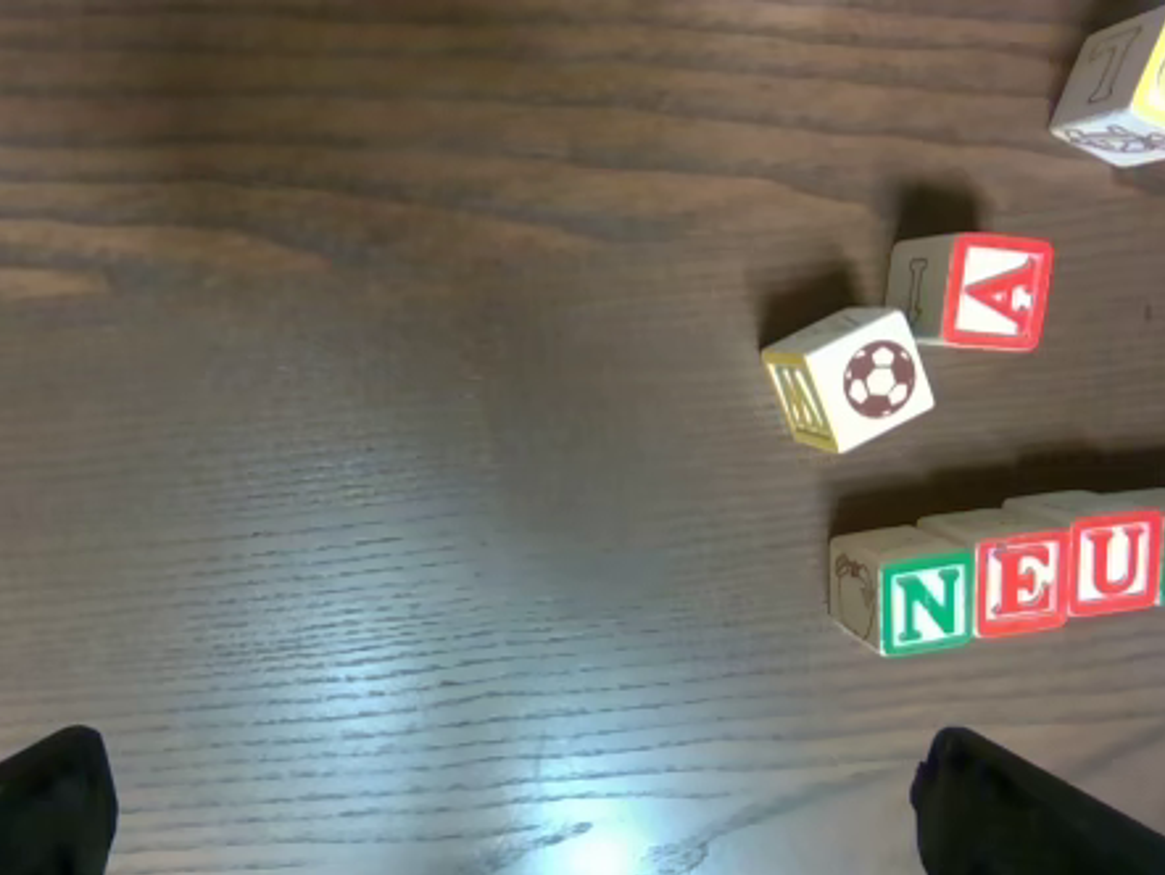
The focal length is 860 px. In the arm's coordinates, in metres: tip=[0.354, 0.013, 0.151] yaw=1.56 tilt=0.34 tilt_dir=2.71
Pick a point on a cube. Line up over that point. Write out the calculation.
Cube: at (1161, 77)
Spot straight below the gripper: (425, 512)
Gap right in the image: about 0.195 m
Gap up in the image: about 0.121 m
Image right, in the arm's axes = (cos(yaw), sin(yaw)) = (cos(1.56), sin(1.56)) = (0.011, 1.000)
Image up, in the arm's axes = (-sin(yaw), cos(yaw)) = (-1.000, 0.011)
Move = gap right * image right + gap up * image up = 0.195 * (0.011, 1.000) + 0.121 * (-1.000, 0.011) = (-0.119, 0.196) m
Target = tip + move = (0.354, 0.013) + (-0.119, 0.196) = (0.235, 0.209) m
Distance to move = sqrt((-0.119)^2 + 0.196^2) = 0.229 m
Lined up to begin with (within 0.02 m)? 0.229 >= 0.02, so no
